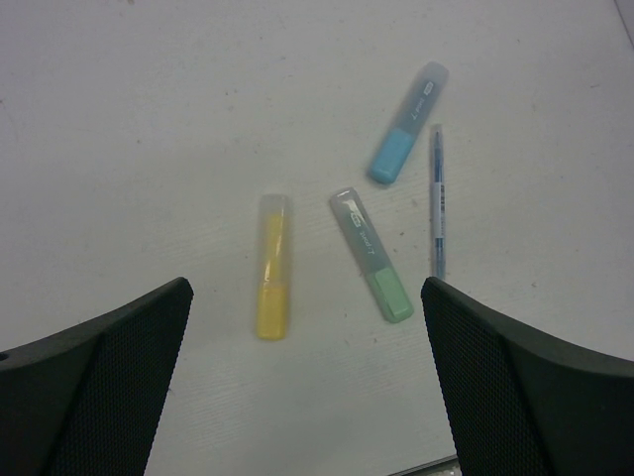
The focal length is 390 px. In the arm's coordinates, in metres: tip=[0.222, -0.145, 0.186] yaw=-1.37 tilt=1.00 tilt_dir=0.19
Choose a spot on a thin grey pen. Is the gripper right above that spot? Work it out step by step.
Thin grey pen: pixel (437, 198)
Where the gripper would land: (306, 303)
Gap right in the image: about 0.113 m
Gap up in the image: about 0.090 m
Image right, in the arm's axes = (cos(yaw), sin(yaw)) = (cos(-1.37), sin(-1.37)) = (0.199, -0.980)
Image up, in the arm's axes = (-sin(yaw), cos(yaw)) = (0.980, 0.199)
Move = gap right * image right + gap up * image up = 0.113 * (0.199, -0.980) + 0.090 * (0.980, 0.199) = (0.111, -0.093) m
Target = tip + move = (0.222, -0.145) + (0.111, -0.093) = (0.333, -0.238) m
Length of the move = sqrt(0.111^2 + (-0.093)^2) = 0.145 m
Lined up (within 0.02 m)? 0.145 >= 0.02, so no
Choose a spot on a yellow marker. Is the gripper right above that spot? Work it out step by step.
Yellow marker: pixel (272, 266)
Where the gripper would land: (306, 303)
Gap right in the image: about -0.027 m
Gap up in the image: about 0.030 m
Image right, in the arm's axes = (cos(yaw), sin(yaw)) = (cos(-1.37), sin(-1.37)) = (0.199, -0.980)
Image up, in the arm's axes = (-sin(yaw), cos(yaw)) = (0.980, 0.199)
Move = gap right * image right + gap up * image up = -0.027 * (0.199, -0.980) + 0.030 * (0.980, 0.199) = (0.024, 0.032) m
Target = tip + move = (0.222, -0.145) + (0.024, 0.032) = (0.246, -0.113) m
Length of the move = sqrt(0.024^2 + 0.032^2) = 0.040 m
Lined up (within 0.02 m)? 0.040 >= 0.02, so no
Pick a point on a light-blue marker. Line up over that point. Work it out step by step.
Light-blue marker: pixel (406, 123)
Where the gripper would land: (306, 303)
Gap right in the image: about 0.084 m
Gap up in the image: about 0.150 m
Image right, in the arm's axes = (cos(yaw), sin(yaw)) = (cos(-1.37), sin(-1.37)) = (0.199, -0.980)
Image up, in the arm's axes = (-sin(yaw), cos(yaw)) = (0.980, 0.199)
Move = gap right * image right + gap up * image up = 0.084 * (0.199, -0.980) + 0.150 * (0.980, 0.199) = (0.164, -0.052) m
Target = tip + move = (0.222, -0.145) + (0.164, -0.052) = (0.386, -0.197) m
Length of the move = sqrt(0.164^2 + (-0.052)^2) = 0.172 m
Already lined up (within 0.02 m)? 0.172 >= 0.02, so no
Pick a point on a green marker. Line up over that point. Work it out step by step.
Green marker: pixel (370, 255)
Where the gripper would land: (306, 303)
Gap right in the image: about 0.053 m
Gap up in the image: about 0.039 m
Image right, in the arm's axes = (cos(yaw), sin(yaw)) = (cos(-1.37), sin(-1.37)) = (0.199, -0.980)
Image up, in the arm's axes = (-sin(yaw), cos(yaw)) = (0.980, 0.199)
Move = gap right * image right + gap up * image up = 0.053 * (0.199, -0.980) + 0.039 * (0.980, 0.199) = (0.049, -0.044) m
Target = tip + move = (0.222, -0.145) + (0.049, -0.044) = (0.271, -0.189) m
Length of the move = sqrt(0.049^2 + (-0.044)^2) = 0.066 m
Already lined up (within 0.02 m)? 0.066 >= 0.02, so no
